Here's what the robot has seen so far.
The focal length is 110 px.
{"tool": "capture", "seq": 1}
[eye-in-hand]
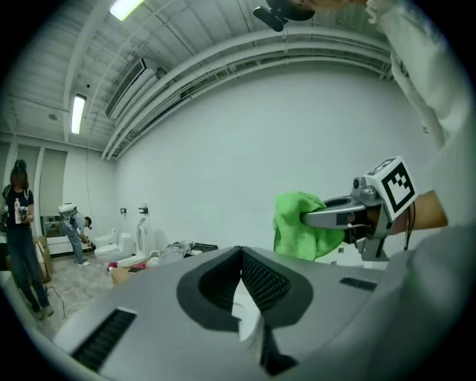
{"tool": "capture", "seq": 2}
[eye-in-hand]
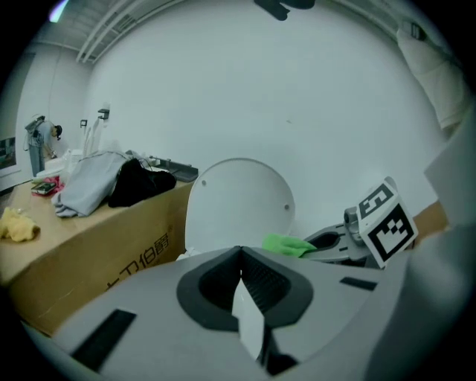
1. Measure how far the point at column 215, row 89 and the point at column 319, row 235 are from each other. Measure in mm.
Roughly 742 millimeters.
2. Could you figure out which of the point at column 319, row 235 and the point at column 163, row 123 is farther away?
My answer is the point at column 163, row 123.
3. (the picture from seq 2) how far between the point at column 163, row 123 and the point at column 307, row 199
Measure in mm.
Roughly 959 millimeters.
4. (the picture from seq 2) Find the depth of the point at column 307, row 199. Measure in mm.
Roughly 528 millimeters from the viewpoint.
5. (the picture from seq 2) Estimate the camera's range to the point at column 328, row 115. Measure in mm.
Its depth is about 405 millimeters.
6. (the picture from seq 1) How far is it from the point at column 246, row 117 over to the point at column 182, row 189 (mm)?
It's about 1025 millimeters.
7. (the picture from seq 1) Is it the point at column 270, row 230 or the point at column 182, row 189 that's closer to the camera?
It's the point at column 270, row 230.
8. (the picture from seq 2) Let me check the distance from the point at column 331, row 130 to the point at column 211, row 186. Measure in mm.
approx 634 millimeters
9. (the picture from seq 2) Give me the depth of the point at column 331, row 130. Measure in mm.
Estimated at 422 millimeters.
